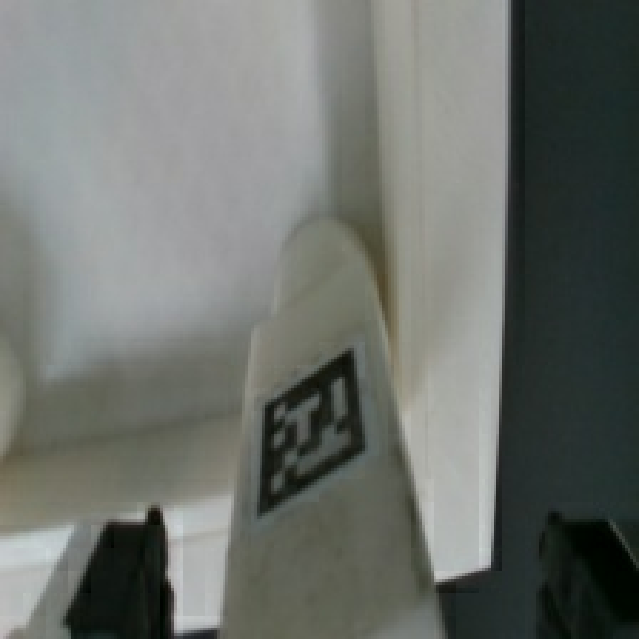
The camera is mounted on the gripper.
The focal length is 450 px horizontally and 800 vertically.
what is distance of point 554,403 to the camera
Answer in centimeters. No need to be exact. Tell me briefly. 16 cm.
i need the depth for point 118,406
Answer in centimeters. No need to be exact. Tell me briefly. The camera is 15 cm from point 118,406.
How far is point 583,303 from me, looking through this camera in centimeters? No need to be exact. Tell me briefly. The depth is 15 cm.
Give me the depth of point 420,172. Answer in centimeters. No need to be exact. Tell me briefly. It's about 11 cm away.
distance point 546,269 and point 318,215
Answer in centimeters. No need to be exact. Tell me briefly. The distance is about 8 cm.
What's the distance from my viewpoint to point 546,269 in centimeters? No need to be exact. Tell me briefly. 15 cm from the camera.
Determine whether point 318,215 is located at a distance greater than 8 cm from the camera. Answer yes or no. Yes.
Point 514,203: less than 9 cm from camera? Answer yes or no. No.
